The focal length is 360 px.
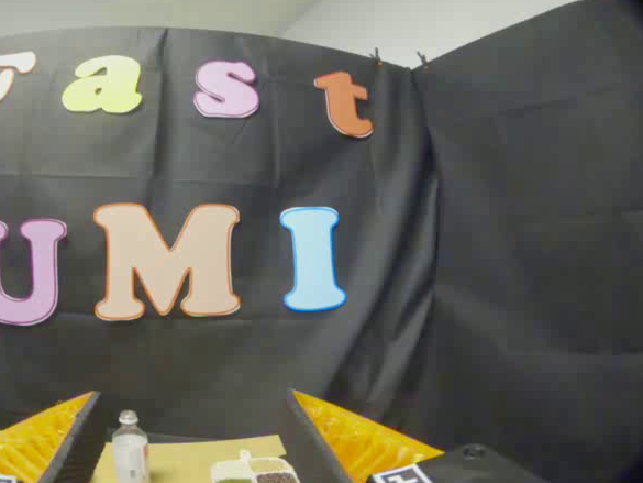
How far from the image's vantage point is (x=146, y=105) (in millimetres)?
831

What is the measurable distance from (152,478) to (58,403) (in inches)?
14.04

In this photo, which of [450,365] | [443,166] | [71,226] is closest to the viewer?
[71,226]

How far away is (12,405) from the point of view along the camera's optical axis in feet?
1.831

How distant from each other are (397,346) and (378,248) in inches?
13.17

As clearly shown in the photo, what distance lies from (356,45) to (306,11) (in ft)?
2.985

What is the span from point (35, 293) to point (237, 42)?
42.00 inches

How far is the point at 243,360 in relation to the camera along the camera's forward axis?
2.744ft

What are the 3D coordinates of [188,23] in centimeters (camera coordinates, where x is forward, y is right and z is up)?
(200.7, -76.8, 180.5)

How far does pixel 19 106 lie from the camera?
66.7cm

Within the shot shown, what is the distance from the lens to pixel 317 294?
0.943 meters

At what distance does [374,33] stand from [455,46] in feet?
1.917

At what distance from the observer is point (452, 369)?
3.217 ft

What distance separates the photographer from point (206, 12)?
194.9 centimetres

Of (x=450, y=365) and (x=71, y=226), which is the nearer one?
(x=71, y=226)

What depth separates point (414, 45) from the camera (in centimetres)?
132.3

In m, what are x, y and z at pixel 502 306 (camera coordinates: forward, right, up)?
(0.907, 0.528, -0.189)

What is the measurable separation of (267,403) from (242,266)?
0.416m

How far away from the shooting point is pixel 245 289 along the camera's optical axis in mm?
865

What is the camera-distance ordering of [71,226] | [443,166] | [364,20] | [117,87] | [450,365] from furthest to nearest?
[364,20], [443,166], [450,365], [117,87], [71,226]

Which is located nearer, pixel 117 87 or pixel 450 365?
pixel 117 87

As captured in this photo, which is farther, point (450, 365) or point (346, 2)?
point (346, 2)

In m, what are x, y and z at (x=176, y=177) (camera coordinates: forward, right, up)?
(0.833, -0.352, 0.187)
